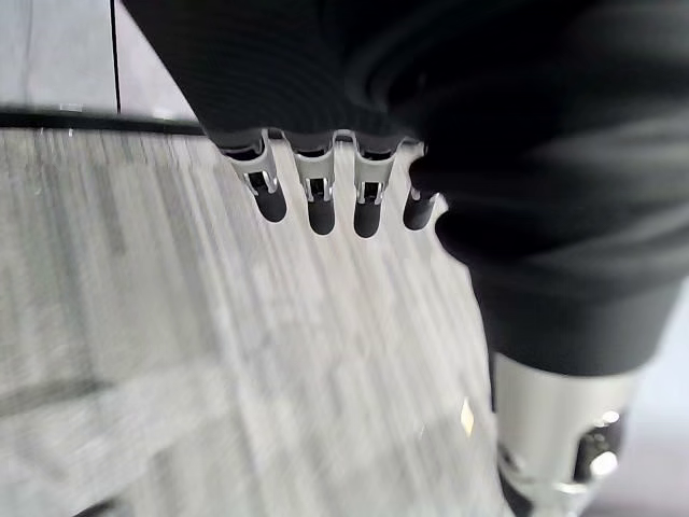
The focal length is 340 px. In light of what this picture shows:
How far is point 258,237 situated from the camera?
2.411 feet

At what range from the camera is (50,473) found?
1.446ft

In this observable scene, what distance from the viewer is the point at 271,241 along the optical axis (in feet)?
2.457

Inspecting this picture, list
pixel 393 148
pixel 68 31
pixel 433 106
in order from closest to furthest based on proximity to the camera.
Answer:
pixel 433 106 < pixel 393 148 < pixel 68 31

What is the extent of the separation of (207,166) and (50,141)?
26.0cm

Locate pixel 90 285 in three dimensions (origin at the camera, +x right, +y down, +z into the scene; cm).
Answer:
(-41.9, 1.0, 54.2)

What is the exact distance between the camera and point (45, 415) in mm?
459

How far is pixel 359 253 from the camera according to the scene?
2.864ft

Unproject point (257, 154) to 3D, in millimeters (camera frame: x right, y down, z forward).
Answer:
(-34, -45, 122)

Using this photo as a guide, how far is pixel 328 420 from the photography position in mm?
677

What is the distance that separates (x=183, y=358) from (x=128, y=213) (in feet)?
0.931

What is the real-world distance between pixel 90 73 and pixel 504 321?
0.705 m

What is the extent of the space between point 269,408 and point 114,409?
0.781 feet

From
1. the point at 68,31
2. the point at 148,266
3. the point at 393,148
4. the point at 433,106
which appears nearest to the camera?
the point at 433,106

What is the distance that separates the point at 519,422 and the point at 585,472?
0.016m

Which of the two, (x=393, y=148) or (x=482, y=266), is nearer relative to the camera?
(x=482, y=266)

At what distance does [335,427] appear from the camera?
680 mm

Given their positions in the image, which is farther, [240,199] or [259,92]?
[240,199]

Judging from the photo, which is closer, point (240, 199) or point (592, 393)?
point (592, 393)

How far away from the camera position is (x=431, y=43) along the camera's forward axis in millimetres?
50

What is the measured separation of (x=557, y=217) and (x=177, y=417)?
0.623 metres

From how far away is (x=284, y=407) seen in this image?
638mm

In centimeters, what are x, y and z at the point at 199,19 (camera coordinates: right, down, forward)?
(-2.6, -4.5, 5.8)
